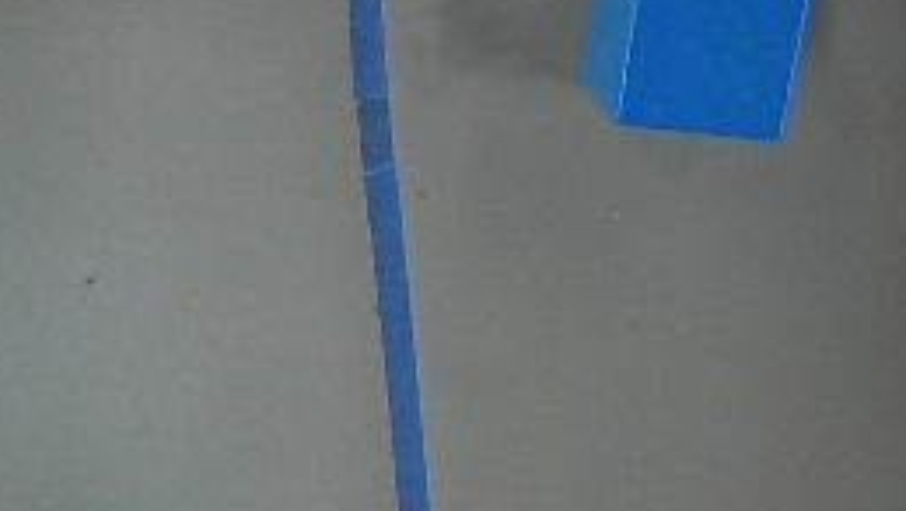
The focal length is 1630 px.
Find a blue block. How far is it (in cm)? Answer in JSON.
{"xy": [697, 19], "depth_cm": 45.0}
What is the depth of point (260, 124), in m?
0.503
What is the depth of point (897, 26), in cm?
50.3
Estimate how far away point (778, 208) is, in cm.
51.4
